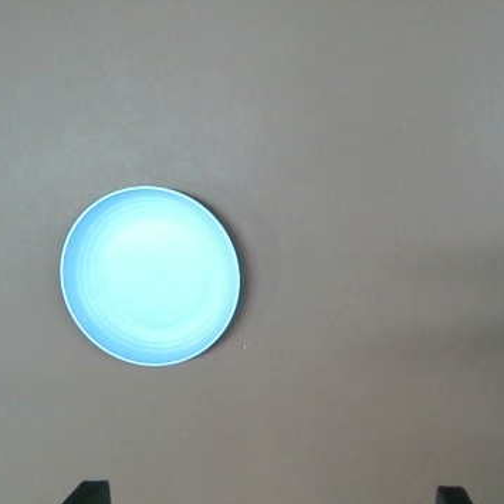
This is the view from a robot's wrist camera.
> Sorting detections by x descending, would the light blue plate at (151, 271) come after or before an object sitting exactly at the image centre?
after
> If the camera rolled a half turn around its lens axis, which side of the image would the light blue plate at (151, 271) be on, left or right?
right
